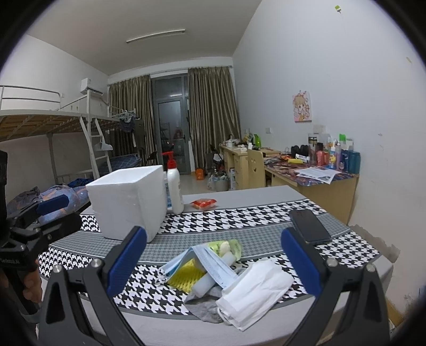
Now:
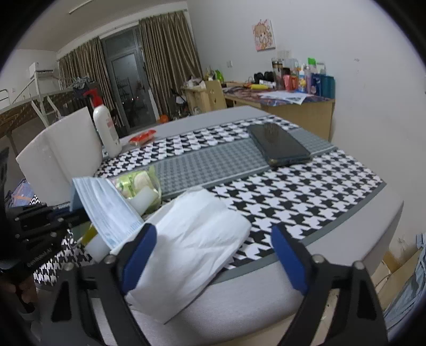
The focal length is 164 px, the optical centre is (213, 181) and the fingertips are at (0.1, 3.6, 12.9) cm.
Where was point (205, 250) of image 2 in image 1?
[272, 291]
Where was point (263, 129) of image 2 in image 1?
[300, 214]
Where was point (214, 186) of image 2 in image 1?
[269, 256]
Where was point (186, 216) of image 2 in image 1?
[262, 273]
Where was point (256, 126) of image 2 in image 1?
[295, 211]
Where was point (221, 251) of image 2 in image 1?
[278, 292]
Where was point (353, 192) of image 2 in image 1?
[354, 263]
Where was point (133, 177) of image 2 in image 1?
[220, 245]
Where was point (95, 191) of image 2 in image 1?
[205, 253]
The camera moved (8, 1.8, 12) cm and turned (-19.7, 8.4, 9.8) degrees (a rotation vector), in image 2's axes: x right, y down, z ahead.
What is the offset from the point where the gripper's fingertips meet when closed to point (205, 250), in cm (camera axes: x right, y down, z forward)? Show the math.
Match in image 1: (272, 291)
Lens distortion: too large to triangulate
Depth by eye ≈ 11.8 cm
Right of the camera ≈ -0.6 cm
Down from the camera ≈ 5.3 cm
From the fingertips = (right, down, depth) - fingertips = (-0.6, 5.3, 11.8) - (0.1, 3.6, 12.9) = (-0.7, 1.7, -1.1) cm
Between the fingers? maybe
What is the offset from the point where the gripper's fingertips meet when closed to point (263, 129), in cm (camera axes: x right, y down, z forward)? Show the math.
Match in image 1: (300, 214)
Lens distortion: too large to triangulate
Depth by eye ≈ 31.0 cm
Right of the camera ≈ 10.1 cm
Down from the camera ≈ -10.5 cm
From the fingertips = (right, down, depth) - fingertips = (10.1, -10.5, 31.0) - (0.1, 3.6, 12.9) = (10.0, -14.1, 18.1) cm
Between the fingers? no
